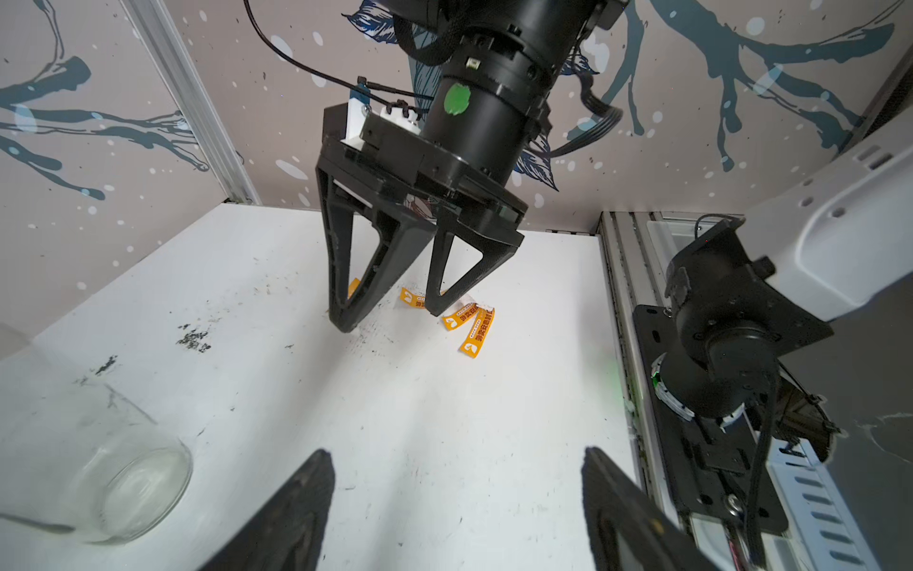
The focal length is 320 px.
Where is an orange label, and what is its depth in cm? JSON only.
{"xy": [480, 329], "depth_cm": 37.5}
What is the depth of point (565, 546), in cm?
23.2
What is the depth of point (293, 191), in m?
0.67
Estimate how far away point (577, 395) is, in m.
0.31
